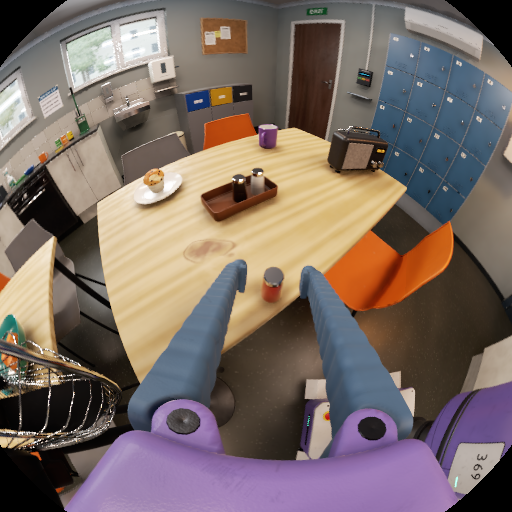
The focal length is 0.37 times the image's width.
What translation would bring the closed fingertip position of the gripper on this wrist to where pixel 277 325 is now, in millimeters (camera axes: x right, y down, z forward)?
(95, 361, 740)

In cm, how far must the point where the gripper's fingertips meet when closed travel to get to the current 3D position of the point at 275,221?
21.3

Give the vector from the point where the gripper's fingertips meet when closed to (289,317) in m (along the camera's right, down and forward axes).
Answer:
(0.167, 0.323, 0.766)

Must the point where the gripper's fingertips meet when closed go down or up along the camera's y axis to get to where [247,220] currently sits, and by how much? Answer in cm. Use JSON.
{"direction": "up", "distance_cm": 12.4}

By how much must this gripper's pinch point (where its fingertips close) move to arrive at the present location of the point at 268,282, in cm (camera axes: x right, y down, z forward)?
(-0.8, 0.7, -0.2)

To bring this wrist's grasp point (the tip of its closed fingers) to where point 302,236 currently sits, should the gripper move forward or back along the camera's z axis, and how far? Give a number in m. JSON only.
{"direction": "forward", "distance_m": 0.146}

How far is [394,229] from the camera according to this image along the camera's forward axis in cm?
149.4

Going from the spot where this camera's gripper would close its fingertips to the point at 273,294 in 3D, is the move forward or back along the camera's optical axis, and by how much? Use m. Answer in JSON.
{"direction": "forward", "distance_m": 0.023}

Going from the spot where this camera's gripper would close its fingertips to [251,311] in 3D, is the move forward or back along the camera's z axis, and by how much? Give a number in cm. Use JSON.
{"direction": "forward", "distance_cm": 4.2}

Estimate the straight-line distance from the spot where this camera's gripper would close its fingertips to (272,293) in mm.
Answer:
35

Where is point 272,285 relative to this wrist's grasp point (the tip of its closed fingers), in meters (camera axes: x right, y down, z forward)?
(-0.002, 0.012, -0.001)

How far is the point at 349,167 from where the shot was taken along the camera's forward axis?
599 millimetres

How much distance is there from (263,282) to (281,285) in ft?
0.10

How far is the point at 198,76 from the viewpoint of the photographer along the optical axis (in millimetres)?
1645

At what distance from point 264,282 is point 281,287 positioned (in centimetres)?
3.2

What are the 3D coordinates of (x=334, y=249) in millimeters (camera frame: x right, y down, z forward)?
(184, -15, 424)

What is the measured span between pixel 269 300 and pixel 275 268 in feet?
0.23

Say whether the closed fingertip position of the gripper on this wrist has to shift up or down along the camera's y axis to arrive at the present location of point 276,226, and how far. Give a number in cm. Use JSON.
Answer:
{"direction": "up", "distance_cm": 10.7}

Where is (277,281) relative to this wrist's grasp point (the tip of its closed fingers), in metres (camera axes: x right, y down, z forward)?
(0.006, 0.005, -0.003)

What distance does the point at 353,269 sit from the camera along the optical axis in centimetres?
73.1
